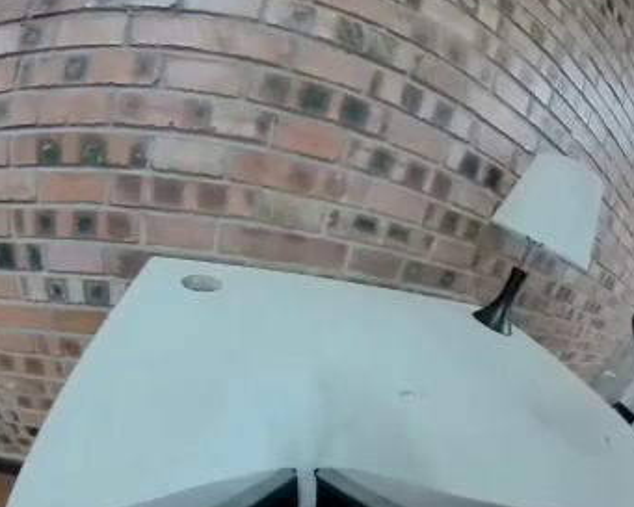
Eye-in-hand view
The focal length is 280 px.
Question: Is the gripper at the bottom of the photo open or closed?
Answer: The gripper is nearly closed, with only a narrow gap between its fingertips.

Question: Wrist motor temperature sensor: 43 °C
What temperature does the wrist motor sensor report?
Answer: The wrist motor sensor reports a temperature of 43 °C.

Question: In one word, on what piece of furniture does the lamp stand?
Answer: Table.

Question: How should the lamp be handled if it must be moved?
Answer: Gently, gripping its dark base.

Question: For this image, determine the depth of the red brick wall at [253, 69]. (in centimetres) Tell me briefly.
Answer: About 40.0 centimetres.

